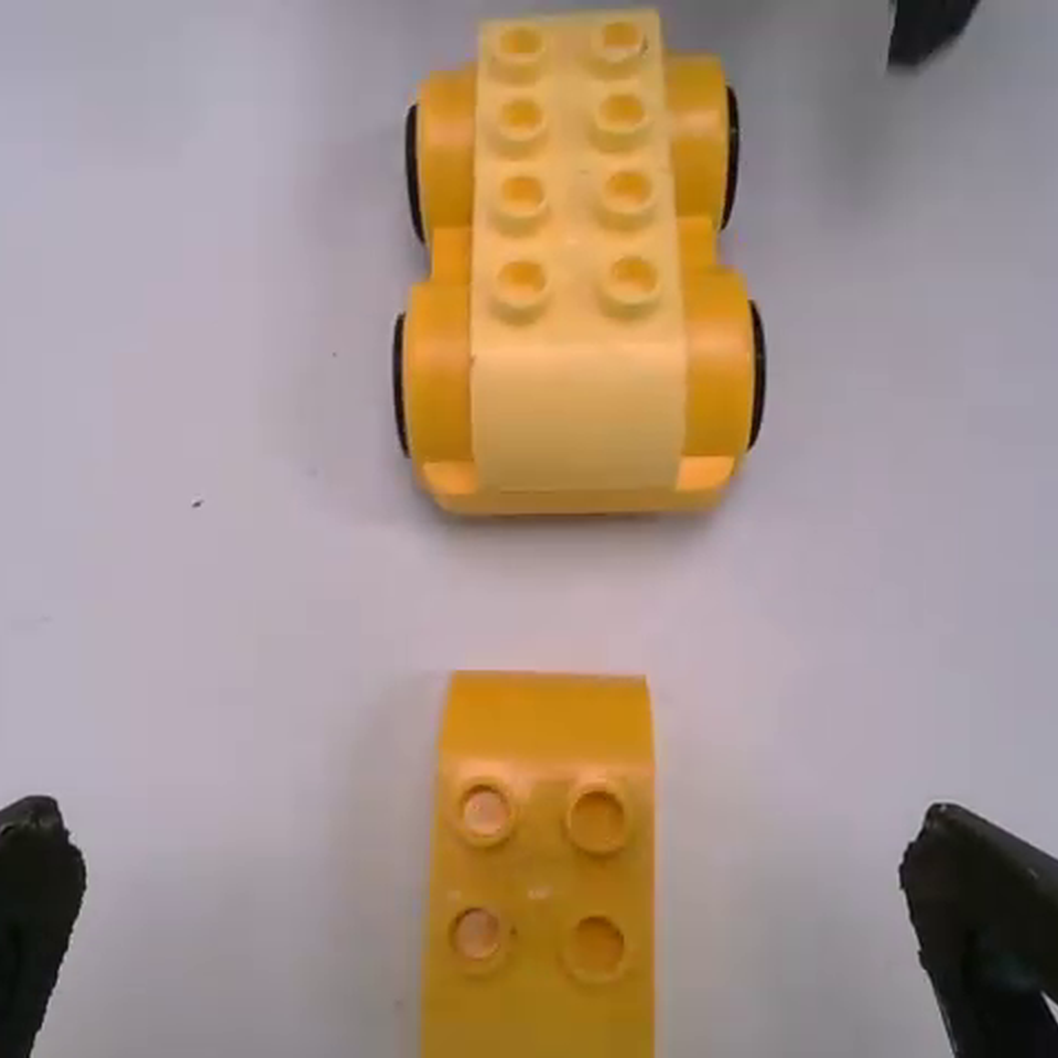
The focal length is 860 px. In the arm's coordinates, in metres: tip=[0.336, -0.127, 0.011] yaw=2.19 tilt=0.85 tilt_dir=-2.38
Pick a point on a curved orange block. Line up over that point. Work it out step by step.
Curved orange block: at (543, 862)
Going straight down, the gripper lands at: (516, 856)
Gap right in the picture ≈ 0.004 m
Gap up in the picture ≈ -0.001 m
Picture right, in the arm's axes = (cos(yaw), sin(yaw)) = (cos(2.19), sin(2.19)) = (-0.580, 0.814)
Picture up, in the arm's axes = (-sin(yaw), cos(yaw)) = (-0.814, -0.580)
Move = gap right × picture right + gap up × picture up = 0.004 × (-0.580, 0.814) + (-0.001) × (-0.814, -0.580) = (-0.002, 0.004) m
New position = tip + move = (0.336, -0.127) + (-0.002, 0.004) = (0.334, -0.123) m
Distance to move = √((-0.002)² + 0.004²) = 0.004 m
Lined up to begin with (within 0.02 m)? 0.004 < 0.02, so yes
